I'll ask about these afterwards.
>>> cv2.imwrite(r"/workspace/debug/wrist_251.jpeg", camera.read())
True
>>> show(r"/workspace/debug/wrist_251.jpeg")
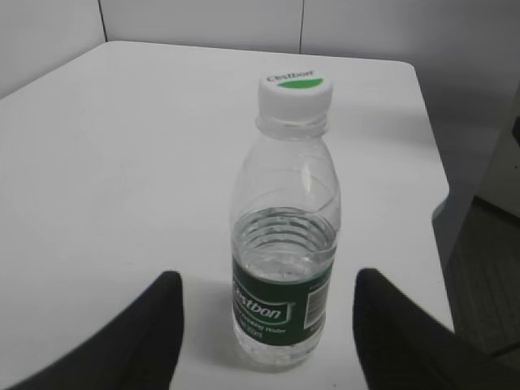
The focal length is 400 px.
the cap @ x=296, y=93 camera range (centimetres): 15.9
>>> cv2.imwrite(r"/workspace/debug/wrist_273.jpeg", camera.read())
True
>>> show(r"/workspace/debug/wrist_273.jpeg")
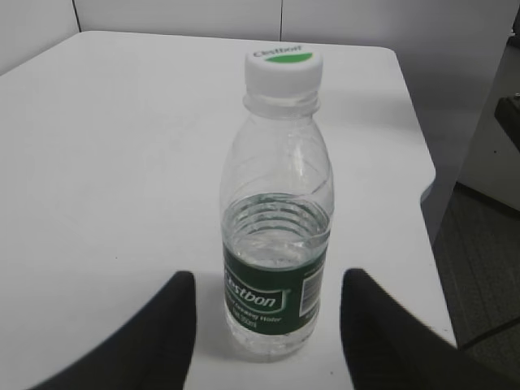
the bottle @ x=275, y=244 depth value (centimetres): 18.9
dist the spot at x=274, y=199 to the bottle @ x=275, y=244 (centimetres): 2.3
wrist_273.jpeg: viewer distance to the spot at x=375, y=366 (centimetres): 9.1
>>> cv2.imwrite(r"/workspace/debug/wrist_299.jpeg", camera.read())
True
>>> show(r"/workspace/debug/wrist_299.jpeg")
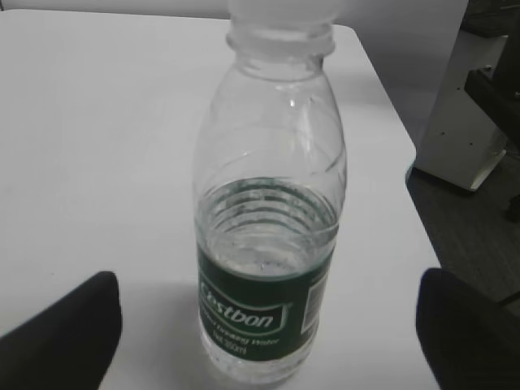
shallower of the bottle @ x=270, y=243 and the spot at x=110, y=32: bottle @ x=270, y=243
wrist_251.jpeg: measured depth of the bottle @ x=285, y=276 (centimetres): 20.0
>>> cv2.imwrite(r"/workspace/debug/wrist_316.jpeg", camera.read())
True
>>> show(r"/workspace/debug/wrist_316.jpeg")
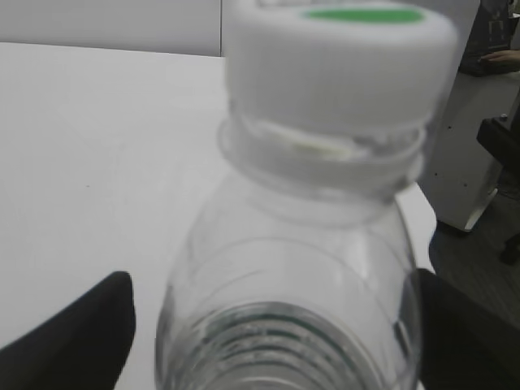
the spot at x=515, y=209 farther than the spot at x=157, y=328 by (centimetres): 119.3
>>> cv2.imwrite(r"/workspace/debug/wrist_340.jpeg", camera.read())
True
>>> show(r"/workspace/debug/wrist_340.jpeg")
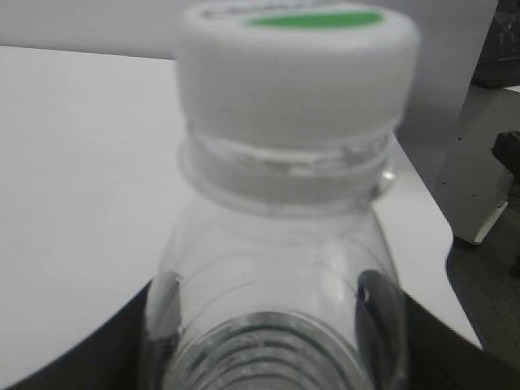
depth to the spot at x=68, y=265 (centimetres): 24.9
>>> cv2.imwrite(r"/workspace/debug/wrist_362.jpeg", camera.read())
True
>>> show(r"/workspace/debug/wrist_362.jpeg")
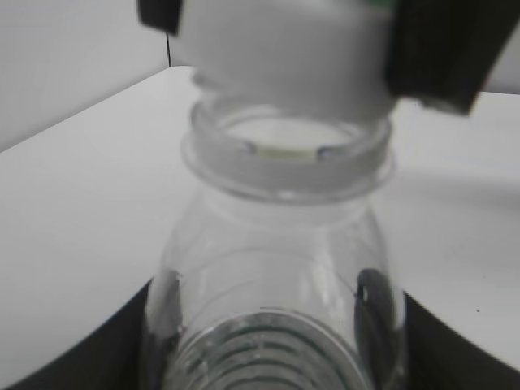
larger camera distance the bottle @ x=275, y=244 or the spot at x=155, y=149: spot at x=155, y=149
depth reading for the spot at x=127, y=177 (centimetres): 36.6
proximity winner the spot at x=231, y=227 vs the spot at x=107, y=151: spot at x=231, y=227
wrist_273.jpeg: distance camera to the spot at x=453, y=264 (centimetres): 112.2
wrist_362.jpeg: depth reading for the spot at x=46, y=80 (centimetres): 46.0
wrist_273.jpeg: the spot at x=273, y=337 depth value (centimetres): 22.5
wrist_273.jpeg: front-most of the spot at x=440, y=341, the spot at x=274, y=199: spot at x=440, y=341
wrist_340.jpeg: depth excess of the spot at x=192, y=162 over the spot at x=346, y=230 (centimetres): 7.4
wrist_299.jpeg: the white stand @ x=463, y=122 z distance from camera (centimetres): 116.2
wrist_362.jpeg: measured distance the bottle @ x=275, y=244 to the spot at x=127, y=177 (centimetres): 16.2
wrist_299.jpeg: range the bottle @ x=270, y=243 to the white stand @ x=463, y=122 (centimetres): 119.3
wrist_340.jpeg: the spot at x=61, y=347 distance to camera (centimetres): 20.3
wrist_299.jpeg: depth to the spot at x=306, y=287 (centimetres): 15.2
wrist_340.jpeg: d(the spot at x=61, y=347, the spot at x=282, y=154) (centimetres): 25.3
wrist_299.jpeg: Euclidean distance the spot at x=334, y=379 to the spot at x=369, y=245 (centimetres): 9.7
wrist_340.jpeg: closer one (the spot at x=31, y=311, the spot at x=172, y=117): spot at x=31, y=311
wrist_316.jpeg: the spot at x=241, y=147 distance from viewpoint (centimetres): 38.5
